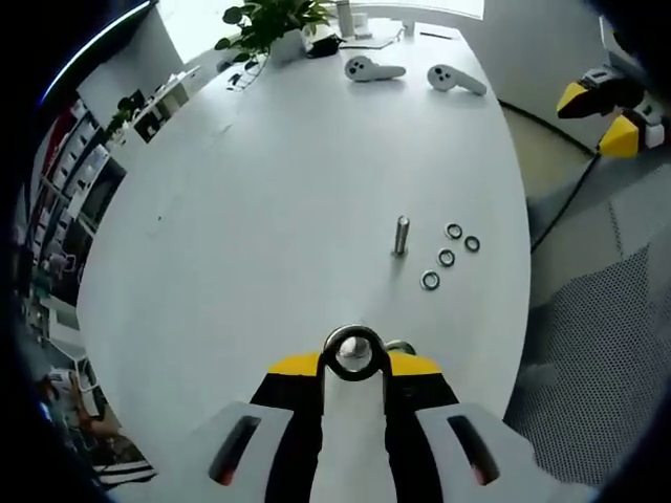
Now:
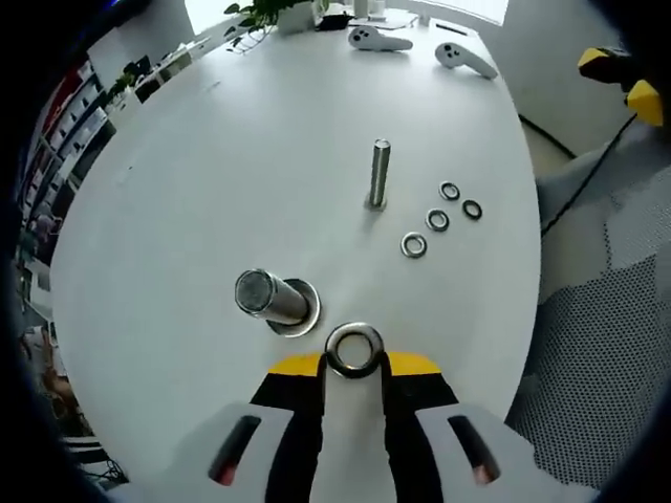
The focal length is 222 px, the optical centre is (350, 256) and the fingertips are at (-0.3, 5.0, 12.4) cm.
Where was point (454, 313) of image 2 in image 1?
[462, 327]
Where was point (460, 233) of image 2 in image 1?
[464, 265]
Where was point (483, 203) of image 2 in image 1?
[481, 236]
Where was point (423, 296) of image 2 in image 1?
[438, 317]
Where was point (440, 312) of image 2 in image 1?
[452, 328]
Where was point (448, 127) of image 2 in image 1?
[447, 163]
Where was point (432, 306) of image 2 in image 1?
[446, 324]
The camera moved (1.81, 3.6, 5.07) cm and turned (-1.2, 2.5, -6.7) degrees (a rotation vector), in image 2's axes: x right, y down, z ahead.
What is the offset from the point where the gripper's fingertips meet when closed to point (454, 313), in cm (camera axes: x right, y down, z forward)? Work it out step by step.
Match in image 1: (462, 327)
Lens distortion: too large to triangulate
Estimated depth ~ 13.8 cm
Right of the camera ~ 7.2 cm
Down from the camera ~ 4.0 cm
Offset = (right, down, depth) - fingertips = (7.2, 4.0, 13.8) - (-0.3, 5.0, 12.4) = (7.5, -1.0, 1.4) cm
Between the fingers? no
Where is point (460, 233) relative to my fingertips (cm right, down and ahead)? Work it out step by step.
Match in image 1: (464, 265)
Lens distortion: too large to triangulate
Estimated depth ~ 15.8 cm
Right of the camera ~ 8.6 cm
Down from the camera ~ -1.8 cm
Offset = (right, down, depth) - fingertips = (8.6, -1.8, 15.8) - (-0.3, 5.0, 12.4) = (8.9, -6.8, 3.4) cm
Between the fingers? no
